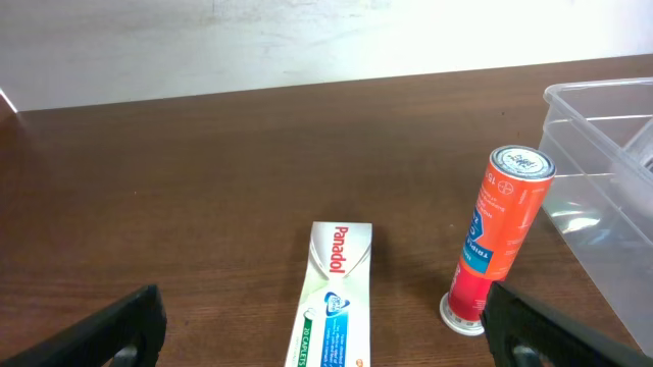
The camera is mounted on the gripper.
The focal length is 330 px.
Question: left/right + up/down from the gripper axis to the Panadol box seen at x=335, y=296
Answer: 6 mm right, 96 mm down

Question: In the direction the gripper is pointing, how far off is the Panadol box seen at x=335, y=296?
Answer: ~98 mm

